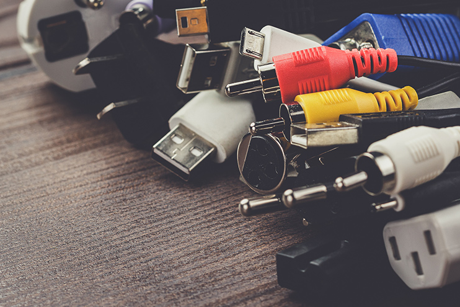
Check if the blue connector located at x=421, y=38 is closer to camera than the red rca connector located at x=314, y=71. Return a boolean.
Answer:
false
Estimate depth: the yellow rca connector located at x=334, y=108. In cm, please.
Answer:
around 19 centimetres
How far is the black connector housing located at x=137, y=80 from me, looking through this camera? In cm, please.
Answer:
around 24 centimetres
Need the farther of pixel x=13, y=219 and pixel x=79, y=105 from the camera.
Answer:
pixel x=79, y=105
